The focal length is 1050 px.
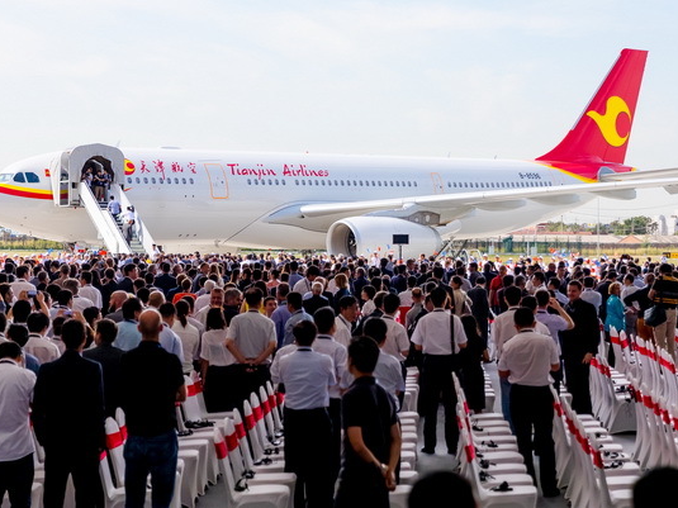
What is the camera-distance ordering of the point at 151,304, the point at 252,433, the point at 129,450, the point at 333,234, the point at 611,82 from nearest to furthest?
the point at 129,450
the point at 252,433
the point at 151,304
the point at 333,234
the point at 611,82

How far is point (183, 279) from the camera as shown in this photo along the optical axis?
12.8m

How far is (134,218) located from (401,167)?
10086 mm

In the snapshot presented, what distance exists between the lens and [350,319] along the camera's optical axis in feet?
31.4

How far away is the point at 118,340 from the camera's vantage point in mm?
8546

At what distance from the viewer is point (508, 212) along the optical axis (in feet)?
114

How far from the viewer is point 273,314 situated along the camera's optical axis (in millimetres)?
10749

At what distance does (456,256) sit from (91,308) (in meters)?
25.6

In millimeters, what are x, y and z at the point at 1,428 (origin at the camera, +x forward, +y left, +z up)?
(6258, 2020, -1048)

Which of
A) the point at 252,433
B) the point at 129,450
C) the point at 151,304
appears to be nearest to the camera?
the point at 129,450

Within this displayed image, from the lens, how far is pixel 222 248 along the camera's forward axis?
32.9 metres

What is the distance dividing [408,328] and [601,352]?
3.94 m

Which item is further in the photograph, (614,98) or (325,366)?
(614,98)

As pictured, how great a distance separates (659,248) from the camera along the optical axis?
71434 millimetres

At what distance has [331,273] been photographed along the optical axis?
16.7 m

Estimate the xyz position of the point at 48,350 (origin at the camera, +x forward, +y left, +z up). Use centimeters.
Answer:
(770, 214, -71)

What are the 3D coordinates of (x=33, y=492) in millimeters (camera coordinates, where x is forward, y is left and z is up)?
(6949, 2032, -1585)

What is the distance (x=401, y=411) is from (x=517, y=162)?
83.5 ft

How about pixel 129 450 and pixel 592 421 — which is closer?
pixel 129 450

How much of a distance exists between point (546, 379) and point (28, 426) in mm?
3851

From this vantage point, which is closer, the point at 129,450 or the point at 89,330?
the point at 129,450

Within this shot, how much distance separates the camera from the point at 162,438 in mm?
6283

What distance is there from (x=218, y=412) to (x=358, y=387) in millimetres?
4509
